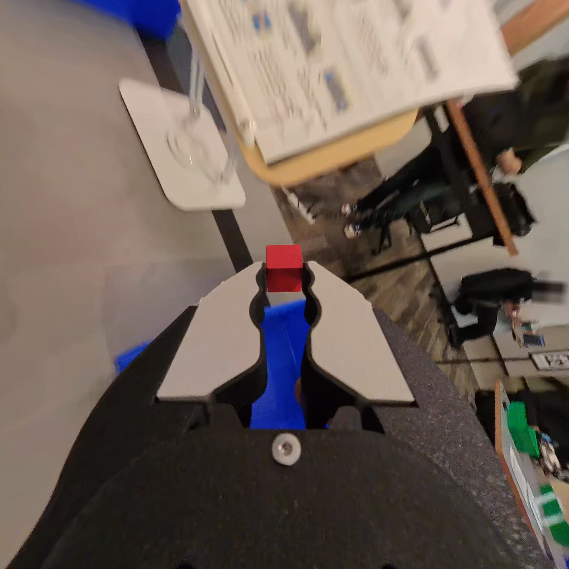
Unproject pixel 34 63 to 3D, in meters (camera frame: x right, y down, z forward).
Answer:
(-0.323, -0.286, 0.309)

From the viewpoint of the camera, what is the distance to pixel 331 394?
0.224 ft

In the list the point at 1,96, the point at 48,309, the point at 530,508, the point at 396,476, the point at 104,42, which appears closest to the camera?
the point at 396,476

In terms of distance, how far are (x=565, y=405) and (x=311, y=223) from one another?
2445mm

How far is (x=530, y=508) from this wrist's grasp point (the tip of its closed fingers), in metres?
2.41

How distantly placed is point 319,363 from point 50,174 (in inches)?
15.62

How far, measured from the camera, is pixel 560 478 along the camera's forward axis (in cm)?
183.2

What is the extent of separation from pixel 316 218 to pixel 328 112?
5.826 feet

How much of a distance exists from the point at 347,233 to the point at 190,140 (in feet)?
6.67

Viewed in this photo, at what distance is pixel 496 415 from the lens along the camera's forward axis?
63.61 inches

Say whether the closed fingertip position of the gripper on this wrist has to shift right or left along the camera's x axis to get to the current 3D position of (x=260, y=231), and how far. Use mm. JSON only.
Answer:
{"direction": "left", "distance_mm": 51}

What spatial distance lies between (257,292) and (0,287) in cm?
30.1

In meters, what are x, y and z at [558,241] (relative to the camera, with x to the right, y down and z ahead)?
(3.485, -0.540, 3.034)

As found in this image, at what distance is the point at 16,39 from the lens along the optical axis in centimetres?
30.3

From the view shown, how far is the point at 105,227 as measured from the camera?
31.2 centimetres

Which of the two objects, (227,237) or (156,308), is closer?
(156,308)

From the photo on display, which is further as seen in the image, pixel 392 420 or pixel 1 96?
pixel 1 96

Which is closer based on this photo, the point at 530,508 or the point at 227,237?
the point at 227,237

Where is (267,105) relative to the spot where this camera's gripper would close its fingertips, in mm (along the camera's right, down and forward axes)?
(-22, -215, 156)

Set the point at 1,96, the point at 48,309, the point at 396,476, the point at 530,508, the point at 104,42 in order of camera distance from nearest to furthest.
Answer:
the point at 396,476
the point at 48,309
the point at 1,96
the point at 104,42
the point at 530,508

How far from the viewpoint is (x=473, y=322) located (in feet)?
12.22

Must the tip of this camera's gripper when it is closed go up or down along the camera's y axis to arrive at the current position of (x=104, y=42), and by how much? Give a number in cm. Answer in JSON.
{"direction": "up", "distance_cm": 37.8}

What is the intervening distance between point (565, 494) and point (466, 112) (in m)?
2.31

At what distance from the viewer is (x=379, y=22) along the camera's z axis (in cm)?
30.8

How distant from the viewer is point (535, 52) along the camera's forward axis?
7.893ft

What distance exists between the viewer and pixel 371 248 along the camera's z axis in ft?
8.66

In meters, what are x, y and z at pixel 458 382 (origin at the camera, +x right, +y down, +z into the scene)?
(2.488, 1.406, 3.417)
